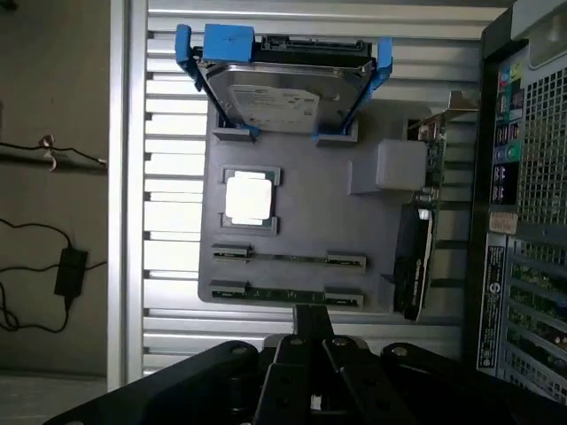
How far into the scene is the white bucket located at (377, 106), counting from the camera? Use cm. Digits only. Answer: not in view
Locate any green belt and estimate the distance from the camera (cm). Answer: green belt not found
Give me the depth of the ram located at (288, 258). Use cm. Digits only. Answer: 34
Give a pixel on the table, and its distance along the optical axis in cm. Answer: (169, 177), 35 centimeters
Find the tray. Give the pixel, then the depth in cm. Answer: (301, 222), 34 centimeters
